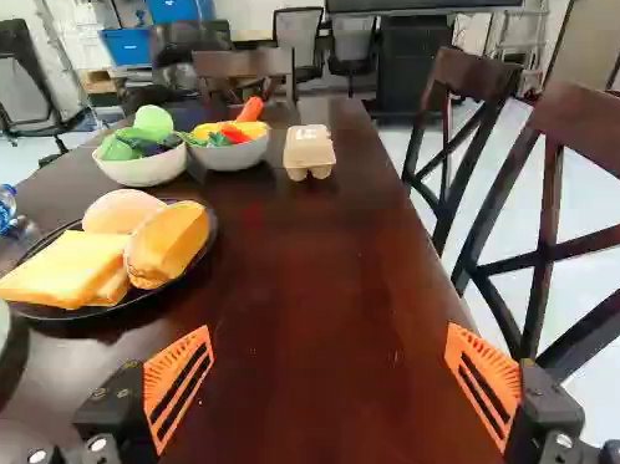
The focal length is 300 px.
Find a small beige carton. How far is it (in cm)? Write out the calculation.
Pixel: (310, 152)
Endpoints: (283, 153), (334, 153)
Size in pixels = 334 - 283 = 51 px
Real size: about 9.3 cm
Depth = focal length * real size / size in pixels = 300 * 9.3 / 51 = 54.7 cm
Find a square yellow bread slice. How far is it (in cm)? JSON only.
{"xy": [59, 266], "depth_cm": 33.8}
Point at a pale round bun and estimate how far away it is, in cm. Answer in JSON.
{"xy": [122, 212], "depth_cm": 41.5}
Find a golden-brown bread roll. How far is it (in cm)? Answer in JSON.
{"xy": [169, 244], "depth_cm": 34.3}
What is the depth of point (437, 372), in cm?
26.5
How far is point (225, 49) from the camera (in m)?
2.53
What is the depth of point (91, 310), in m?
0.33
